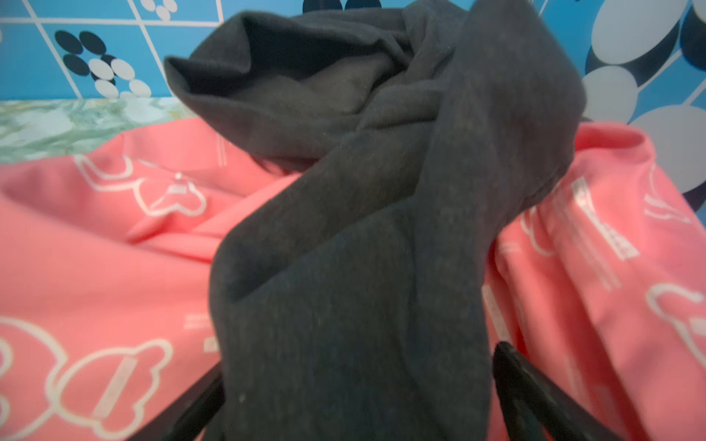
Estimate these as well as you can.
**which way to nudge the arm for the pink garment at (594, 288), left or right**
Right, I think.

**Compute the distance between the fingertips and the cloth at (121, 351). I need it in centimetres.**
It measures 9.9 centimeters.

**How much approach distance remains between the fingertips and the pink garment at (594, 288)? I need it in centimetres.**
Looks like 0.6 centimeters.

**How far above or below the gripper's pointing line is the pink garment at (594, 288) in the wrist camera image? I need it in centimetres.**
Shift 2.5 centimeters up to line up.

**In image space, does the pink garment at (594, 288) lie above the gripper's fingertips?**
Yes.

